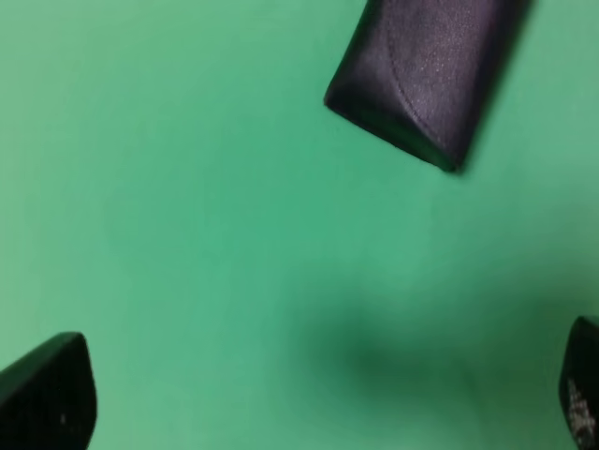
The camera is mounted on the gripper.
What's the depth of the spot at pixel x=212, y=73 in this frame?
28.3 centimeters.

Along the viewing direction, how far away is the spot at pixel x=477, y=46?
26.0 centimeters.

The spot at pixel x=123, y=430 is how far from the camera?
28.4 centimeters.

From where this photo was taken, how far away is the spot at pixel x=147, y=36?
28.3 centimeters.

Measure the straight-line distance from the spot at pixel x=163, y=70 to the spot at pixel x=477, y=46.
15.0 centimeters.

